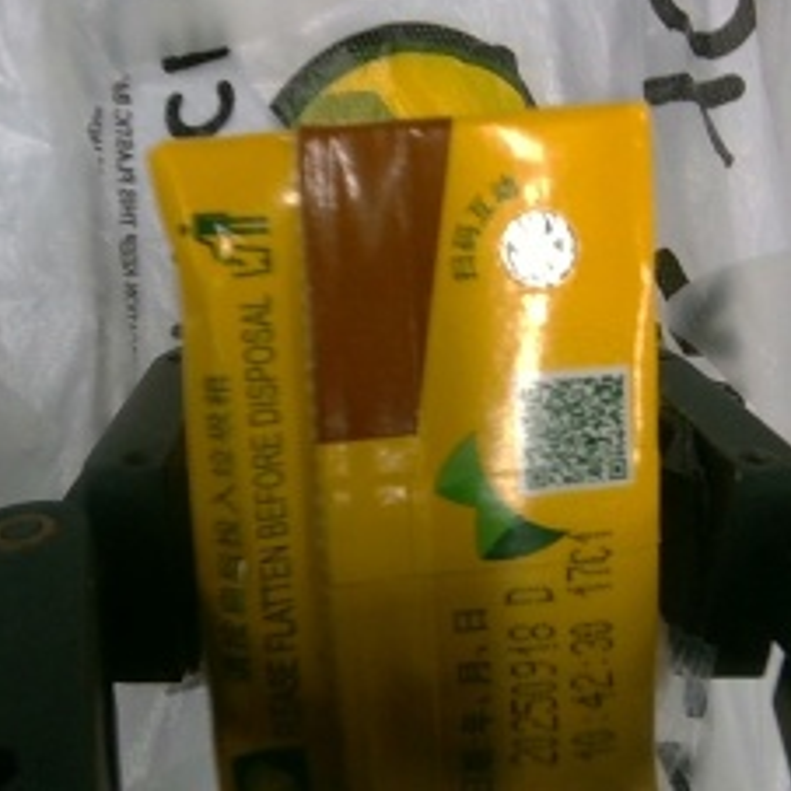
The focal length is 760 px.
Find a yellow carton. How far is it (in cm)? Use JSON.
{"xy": [414, 257], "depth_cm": 6.6}
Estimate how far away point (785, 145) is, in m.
0.17
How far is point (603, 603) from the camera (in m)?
0.07
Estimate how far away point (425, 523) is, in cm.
7.0
